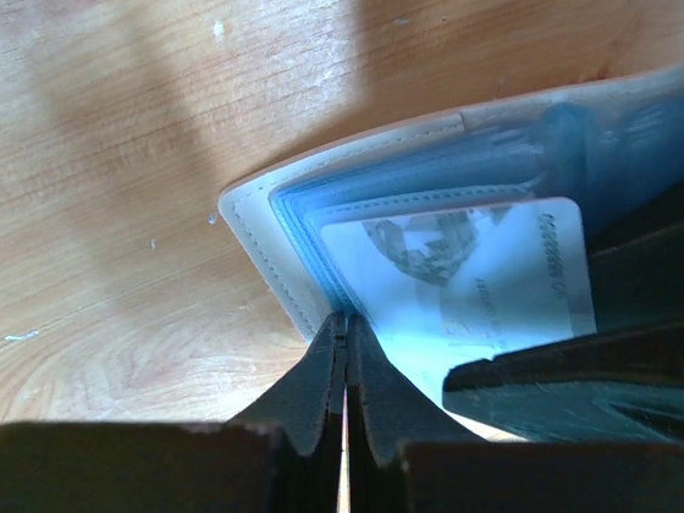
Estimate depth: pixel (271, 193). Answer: 12.3 centimeters.
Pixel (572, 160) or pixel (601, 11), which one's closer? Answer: Pixel (572, 160).
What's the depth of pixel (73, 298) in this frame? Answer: 12.3 centimeters.
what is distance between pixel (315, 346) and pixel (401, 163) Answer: 4.3 centimeters.
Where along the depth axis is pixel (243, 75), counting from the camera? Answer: 10.9 centimeters.
